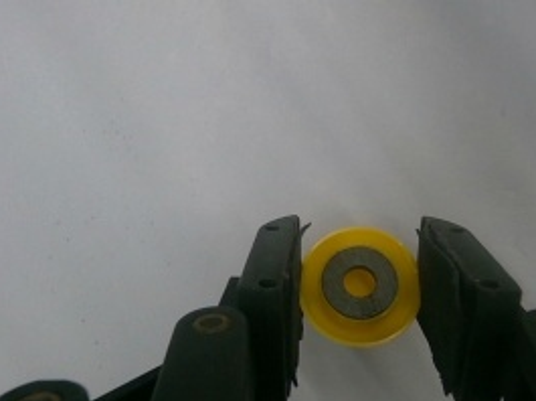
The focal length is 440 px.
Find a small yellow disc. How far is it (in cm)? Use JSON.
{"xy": [369, 331], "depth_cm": 9.5}
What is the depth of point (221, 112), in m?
0.14
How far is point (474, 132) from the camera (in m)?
0.13
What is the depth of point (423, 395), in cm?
12.7
